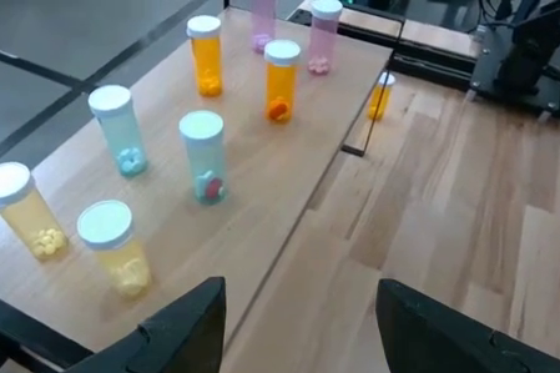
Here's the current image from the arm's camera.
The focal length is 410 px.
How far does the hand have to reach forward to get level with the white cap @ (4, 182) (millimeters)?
108 millimeters ahead.
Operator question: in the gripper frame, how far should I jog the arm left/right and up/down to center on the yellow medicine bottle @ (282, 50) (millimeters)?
It's 3 millimeters to the left and 77 millimeters up in the gripper's frame.
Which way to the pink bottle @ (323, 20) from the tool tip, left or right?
My answer: right.
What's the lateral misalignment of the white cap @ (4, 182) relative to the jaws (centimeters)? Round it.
About 15 centimeters to the left.
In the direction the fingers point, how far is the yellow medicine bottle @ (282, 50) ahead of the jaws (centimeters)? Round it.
About 23 centimeters.
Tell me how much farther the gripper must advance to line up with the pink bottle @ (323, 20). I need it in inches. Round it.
Close to 12 inches.
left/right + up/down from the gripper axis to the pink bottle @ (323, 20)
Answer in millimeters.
The in-plane displacement from the gripper axis to the pink bottle @ (323, 20) amounts to 34 millimeters to the right and 105 millimeters up.
